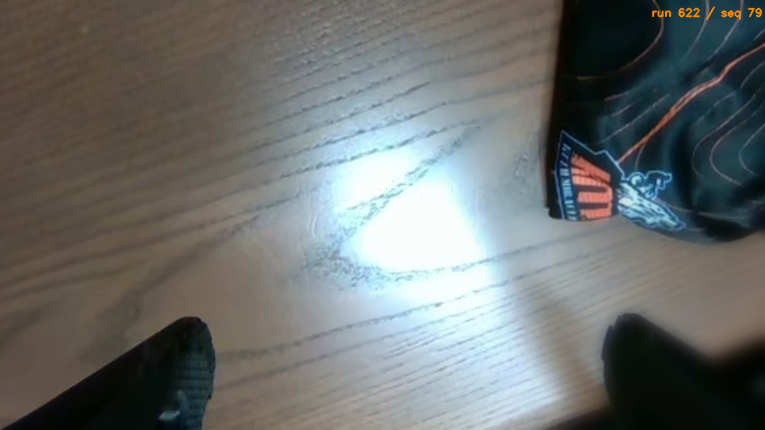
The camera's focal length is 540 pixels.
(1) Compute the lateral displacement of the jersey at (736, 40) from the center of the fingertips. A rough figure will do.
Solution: 144 mm right
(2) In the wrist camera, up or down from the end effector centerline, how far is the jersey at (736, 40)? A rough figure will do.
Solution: 15 mm up
